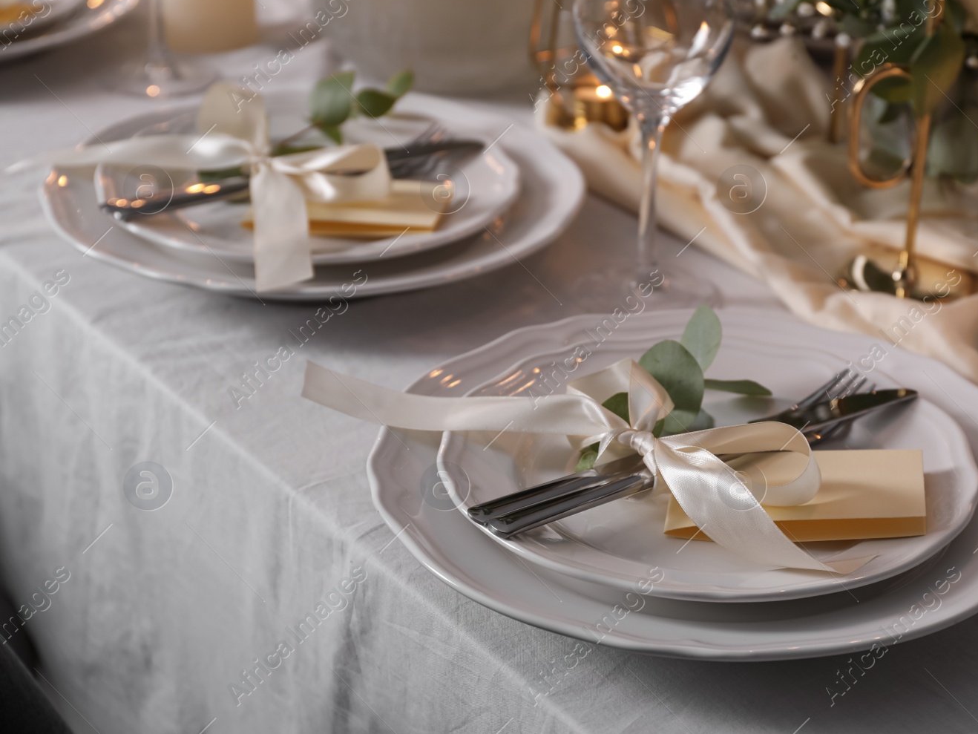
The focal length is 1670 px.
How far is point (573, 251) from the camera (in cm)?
99.5
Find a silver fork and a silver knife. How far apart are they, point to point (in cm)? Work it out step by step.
Silver fork: pixel (582, 479), depth ≈ 68.8 cm
Silver knife: pixel (641, 478), depth ≈ 68.4 cm
Offset in the image plane ≈ 2.4 cm
Depth offset = 68.8 - 68.4 = 0.4 cm
Total distance = √(offset in the image plane² + depth offset²) = √(2.4² + 0.4²) = 2.4 cm
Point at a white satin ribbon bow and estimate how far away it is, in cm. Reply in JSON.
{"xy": [620, 441], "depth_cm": 69.7}
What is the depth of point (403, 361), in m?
0.864
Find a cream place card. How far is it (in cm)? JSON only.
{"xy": [842, 498], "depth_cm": 66.9}
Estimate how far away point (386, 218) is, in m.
0.913
